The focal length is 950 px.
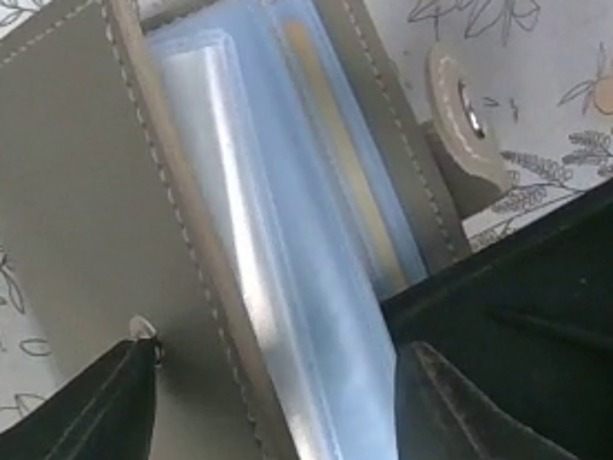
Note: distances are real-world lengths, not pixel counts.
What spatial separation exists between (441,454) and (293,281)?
0.05 m

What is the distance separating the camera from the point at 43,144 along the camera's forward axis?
154 mm

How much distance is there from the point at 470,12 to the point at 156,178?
13.2 centimetres

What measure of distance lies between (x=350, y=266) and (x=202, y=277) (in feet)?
0.09

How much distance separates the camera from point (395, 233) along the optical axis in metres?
0.18

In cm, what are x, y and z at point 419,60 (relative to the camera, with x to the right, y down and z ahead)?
(2.8, -4.2, 23.8)

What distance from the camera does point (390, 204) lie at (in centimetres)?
17.5

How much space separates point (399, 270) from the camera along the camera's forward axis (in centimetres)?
17.9

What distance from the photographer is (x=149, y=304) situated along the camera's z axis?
0.15 metres

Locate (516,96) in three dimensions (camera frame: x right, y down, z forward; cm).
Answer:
(5.5, -3.5, 25.3)

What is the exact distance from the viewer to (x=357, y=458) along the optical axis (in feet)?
0.52

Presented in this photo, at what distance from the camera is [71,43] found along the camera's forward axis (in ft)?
0.47

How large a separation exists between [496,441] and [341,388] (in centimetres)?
5.9

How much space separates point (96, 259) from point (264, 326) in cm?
3.1

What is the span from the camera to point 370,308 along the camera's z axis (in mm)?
160

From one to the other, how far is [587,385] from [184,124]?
0.266 feet

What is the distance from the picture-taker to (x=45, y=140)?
0.15 metres

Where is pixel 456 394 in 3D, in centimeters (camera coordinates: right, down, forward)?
(1.8, 2.0, 11.8)
